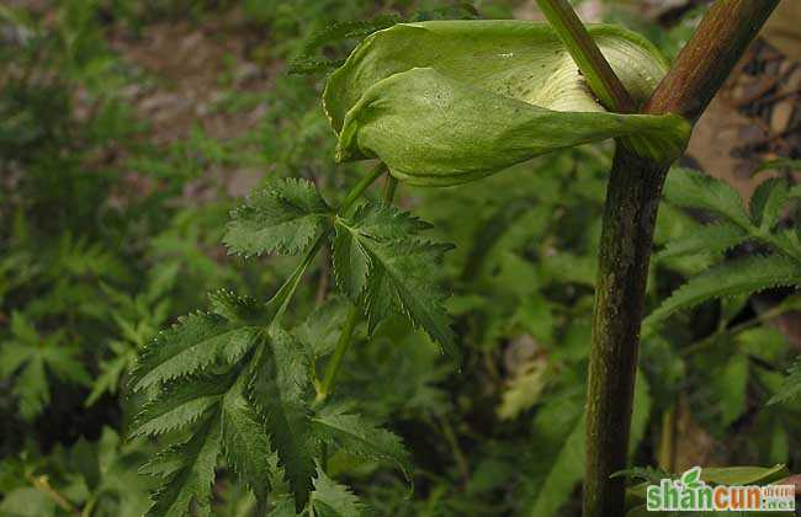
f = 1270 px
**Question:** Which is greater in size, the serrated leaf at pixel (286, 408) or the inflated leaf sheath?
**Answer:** inflated leaf sheath

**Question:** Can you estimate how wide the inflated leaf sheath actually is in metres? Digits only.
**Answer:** 0.038

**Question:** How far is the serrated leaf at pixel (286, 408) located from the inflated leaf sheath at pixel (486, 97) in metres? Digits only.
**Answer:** 0.090

